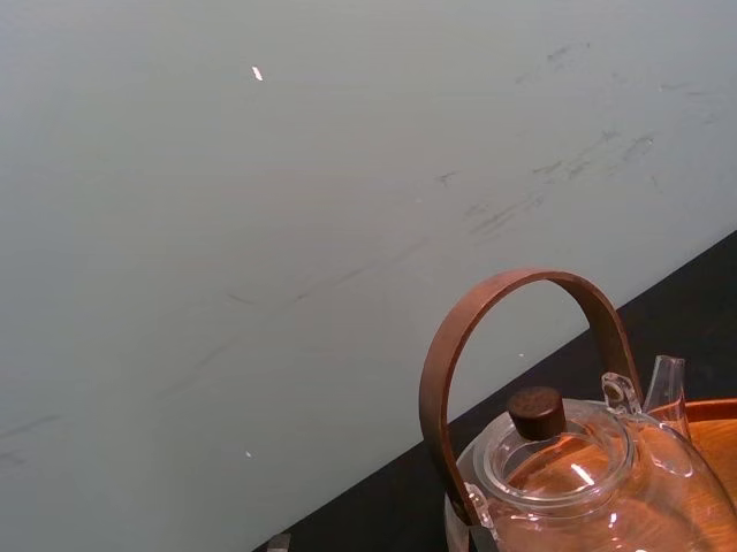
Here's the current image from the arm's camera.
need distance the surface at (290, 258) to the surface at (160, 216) 10.8 centimetres
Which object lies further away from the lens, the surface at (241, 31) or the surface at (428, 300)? The surface at (428, 300)
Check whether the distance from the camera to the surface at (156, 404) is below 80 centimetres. Yes
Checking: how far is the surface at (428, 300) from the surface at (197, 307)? 20.6 centimetres
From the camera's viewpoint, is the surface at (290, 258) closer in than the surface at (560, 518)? No
